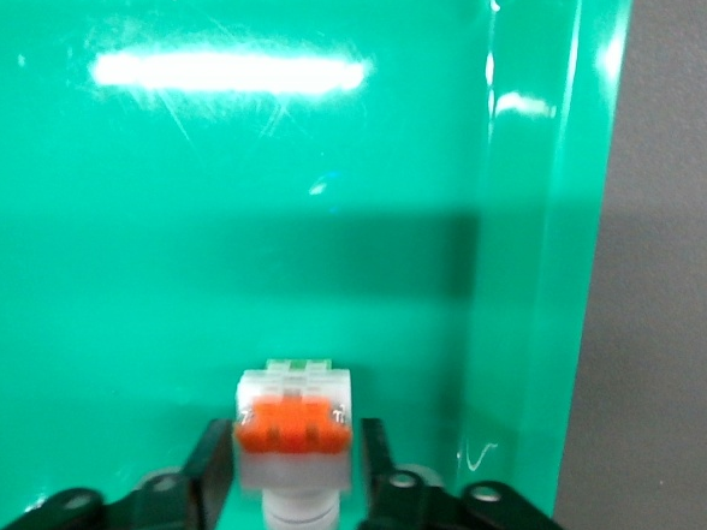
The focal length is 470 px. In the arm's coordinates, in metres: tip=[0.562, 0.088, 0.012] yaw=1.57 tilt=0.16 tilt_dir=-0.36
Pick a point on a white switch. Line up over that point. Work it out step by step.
White switch: at (295, 435)
Where the gripper would land: (296, 464)
Error right in the image ~ 0.002 m
Error up in the image ~ 0.020 m
Image right, in the arm's axes = (cos(yaw), sin(yaw)) = (cos(1.57), sin(1.57)) = (0.001, 1.000)
Image up, in the arm's axes = (-sin(yaw), cos(yaw)) = (-1.000, 0.001)
Move = error right * image right + error up * image up = 0.002 * (0.001, 1.000) + 0.020 * (-1.000, 0.001) = (-0.020, 0.002) m
New position = tip + move = (0.562, 0.088) + (-0.020, 0.002) = (0.542, 0.090) m
Distance to move = sqrt((-0.020)**2 + 0.002**2) = 0.02010 m
Lined up before moving (within 0.02 m)? 0.02010 >= 0.02, so no
